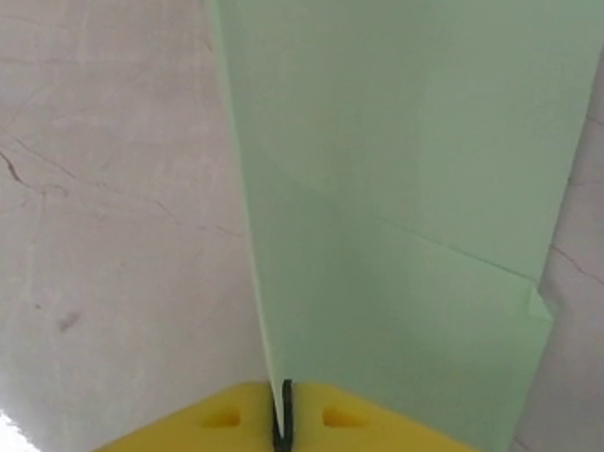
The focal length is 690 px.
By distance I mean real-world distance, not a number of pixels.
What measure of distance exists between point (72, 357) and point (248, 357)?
0.097 feet

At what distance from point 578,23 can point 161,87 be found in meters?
0.07

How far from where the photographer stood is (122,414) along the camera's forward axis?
0.12 metres

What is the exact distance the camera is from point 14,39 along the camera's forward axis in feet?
0.40

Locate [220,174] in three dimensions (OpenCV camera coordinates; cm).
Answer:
(-1.4, -0.9, 11.8)

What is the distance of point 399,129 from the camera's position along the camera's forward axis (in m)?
0.12

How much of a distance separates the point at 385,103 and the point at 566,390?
56 millimetres

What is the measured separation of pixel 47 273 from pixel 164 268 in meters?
0.02

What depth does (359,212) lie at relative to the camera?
4.56 inches

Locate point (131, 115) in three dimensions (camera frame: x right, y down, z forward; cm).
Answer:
(-3.0, -2.0, 11.9)

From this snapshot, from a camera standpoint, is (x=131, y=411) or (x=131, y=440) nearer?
(x=131, y=440)

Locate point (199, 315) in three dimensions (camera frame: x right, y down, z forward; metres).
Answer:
(-0.017, 0.015, 0.116)

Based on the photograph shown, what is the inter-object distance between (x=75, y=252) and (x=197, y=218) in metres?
0.02

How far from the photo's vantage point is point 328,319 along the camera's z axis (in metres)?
0.11

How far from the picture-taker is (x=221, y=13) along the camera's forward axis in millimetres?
121

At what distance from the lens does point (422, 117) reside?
0.12 metres

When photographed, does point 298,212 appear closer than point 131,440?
No

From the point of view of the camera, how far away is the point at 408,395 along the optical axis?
0.11m

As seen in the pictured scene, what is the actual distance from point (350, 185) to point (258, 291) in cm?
2.4

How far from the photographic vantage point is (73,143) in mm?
119
